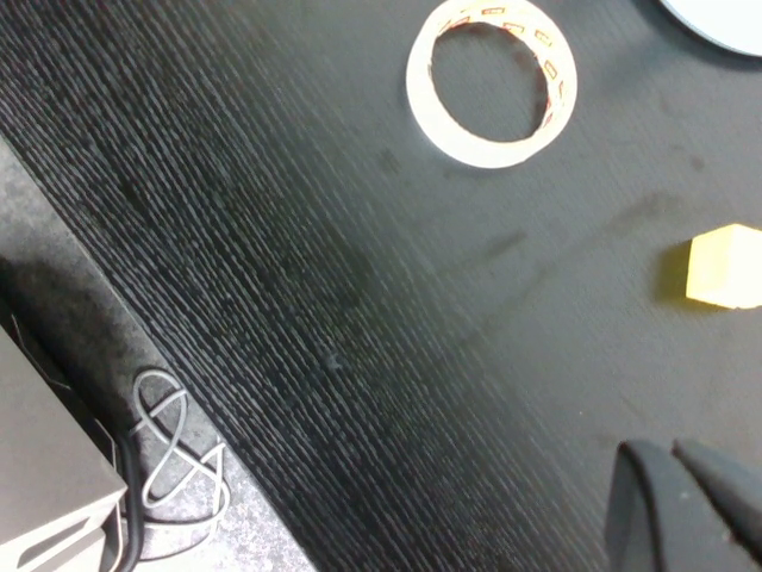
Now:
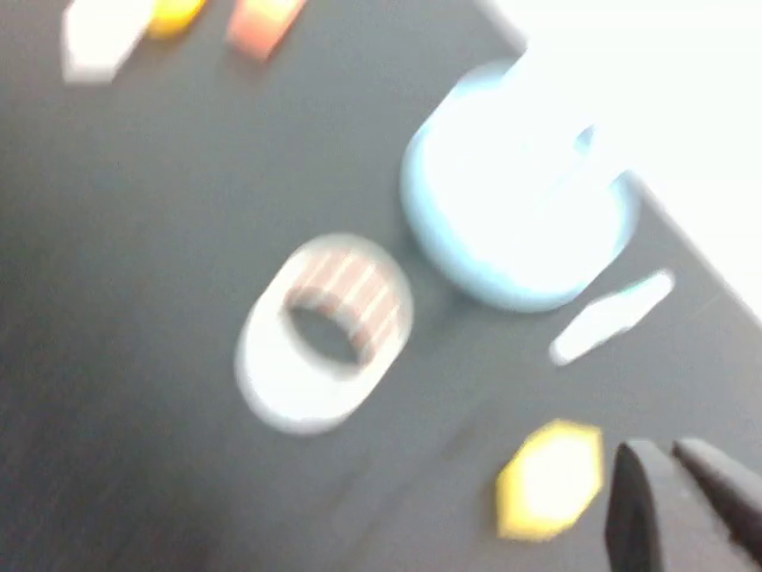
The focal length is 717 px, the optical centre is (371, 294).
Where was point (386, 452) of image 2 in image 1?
[545, 232]
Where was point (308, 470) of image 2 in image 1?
[460, 241]
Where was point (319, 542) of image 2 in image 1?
[462, 315]
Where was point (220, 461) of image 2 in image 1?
[370, 221]
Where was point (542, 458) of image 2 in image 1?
[725, 262]
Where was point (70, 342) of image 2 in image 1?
[223, 72]
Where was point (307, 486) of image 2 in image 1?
[457, 258]
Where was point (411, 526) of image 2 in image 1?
[560, 311]
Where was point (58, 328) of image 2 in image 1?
[211, 54]
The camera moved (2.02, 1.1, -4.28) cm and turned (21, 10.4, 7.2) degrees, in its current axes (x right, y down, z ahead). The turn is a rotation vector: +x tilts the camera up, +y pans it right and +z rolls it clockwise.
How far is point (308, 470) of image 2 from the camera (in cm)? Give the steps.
In image 1: (460, 241)
Lens distortion: small
With the camera's turn undone = (460, 241) rotated by (-21, -10.4, -7.2) degrees = (339, 507)
Shift in y = 507 - 470 = 37 px
Pixels from centre = 507 - 294 = 213 px
Depth = (focal length * move down - pixels from centre * move ahead) / shift = (717 * 1.1 - 213 * (-4.28)) / 37 = (788.7 - (-911.64)) / 37 = 1700.34 / 37 = 46.0 cm
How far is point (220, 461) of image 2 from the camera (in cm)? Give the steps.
In image 1: (370, 221)
Lens distortion: small
With the camera's turn undone = (370, 221) rotated by (-21, -10.4, -7.2) degrees = (243, 499)
Shift in y = 499 - 461 = 38 px
Pixels from centre = 499 - 294 = 205 px
Depth = (focal length * move down - pixels from centre * move ahead) / shift = (717 * 1.1 - 205 * (-4.28)) / 38 = (788.7 - (-877.4)) / 38 = 1666.1 / 38 = 43.8 cm
